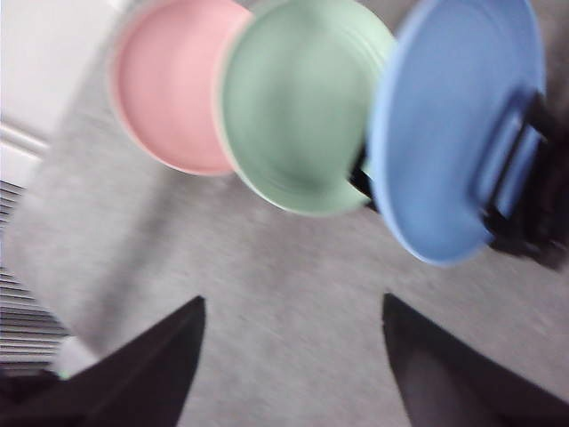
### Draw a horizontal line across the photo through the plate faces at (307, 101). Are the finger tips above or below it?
Below.

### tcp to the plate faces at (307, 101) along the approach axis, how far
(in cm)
30.2 cm.

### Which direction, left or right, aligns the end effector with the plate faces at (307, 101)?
Right.

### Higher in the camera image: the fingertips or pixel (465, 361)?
The fingertips.

